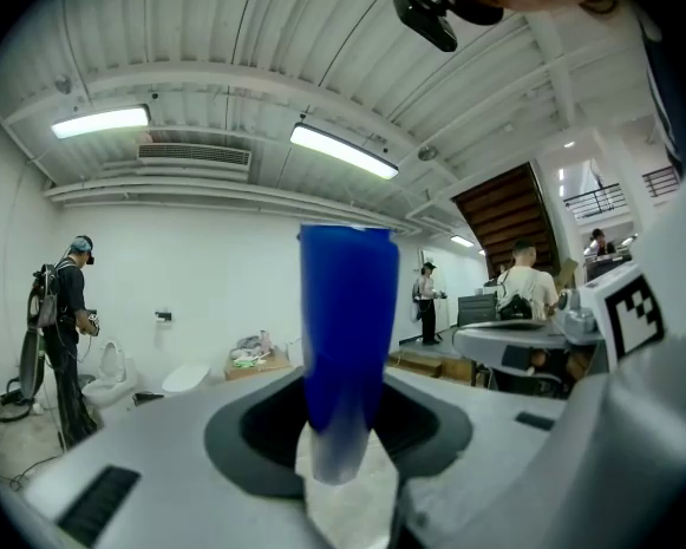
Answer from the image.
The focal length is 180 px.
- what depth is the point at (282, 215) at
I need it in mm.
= 2452
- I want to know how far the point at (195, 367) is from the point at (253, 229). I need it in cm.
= 182.9
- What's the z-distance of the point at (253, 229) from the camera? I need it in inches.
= 86.9
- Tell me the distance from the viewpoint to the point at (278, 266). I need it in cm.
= 230.7
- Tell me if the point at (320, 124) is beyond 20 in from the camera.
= Yes
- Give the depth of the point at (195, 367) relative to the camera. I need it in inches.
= 57.1
